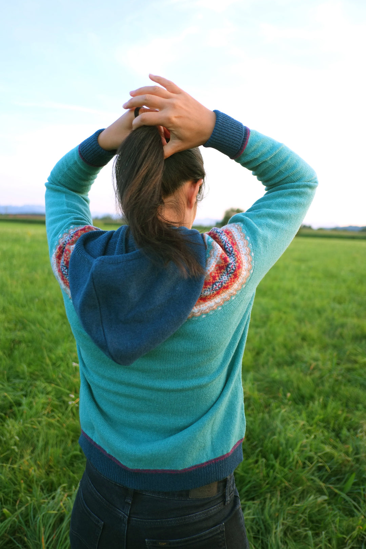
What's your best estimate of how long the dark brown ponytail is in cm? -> approx. 31.9 centimeters
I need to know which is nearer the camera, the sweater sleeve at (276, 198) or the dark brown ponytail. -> the dark brown ponytail
